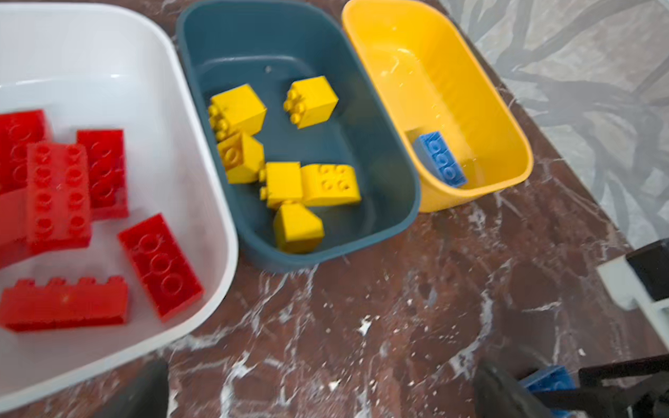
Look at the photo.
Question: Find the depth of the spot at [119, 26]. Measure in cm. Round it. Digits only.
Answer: 27

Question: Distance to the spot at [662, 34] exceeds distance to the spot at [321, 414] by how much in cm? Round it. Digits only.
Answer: 17

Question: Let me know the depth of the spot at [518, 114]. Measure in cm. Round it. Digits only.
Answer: 53

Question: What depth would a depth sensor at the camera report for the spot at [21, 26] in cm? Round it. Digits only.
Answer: 24

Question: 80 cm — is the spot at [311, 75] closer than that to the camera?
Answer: yep

